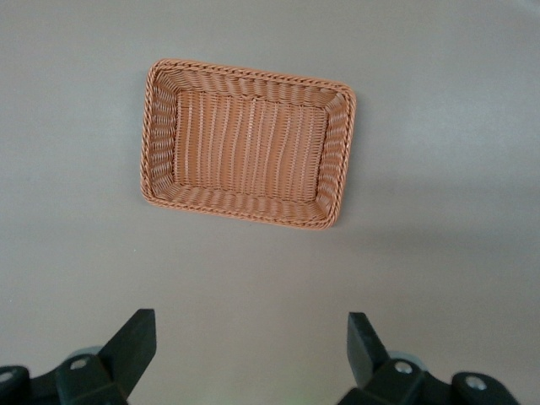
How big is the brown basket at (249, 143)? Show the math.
Physical size ≈ 34.8 cm
Edges: (142, 128), (348, 159)
Size in pixels = √((348 − 142)² + (159 − 128)²) = 208 px
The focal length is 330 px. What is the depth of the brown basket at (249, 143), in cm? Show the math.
Distance from the camera = focal length × physical size / size in pixels = 330 × 34.8 / 208 = 55.2 cm
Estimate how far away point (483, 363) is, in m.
0.648
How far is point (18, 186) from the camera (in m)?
0.636
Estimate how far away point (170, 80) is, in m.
0.560
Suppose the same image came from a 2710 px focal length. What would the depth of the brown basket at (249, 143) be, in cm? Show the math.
Distance from the camera = focal length × physical size / size in pixels = 2710 × 34.8 / 208 = 453.4 cm
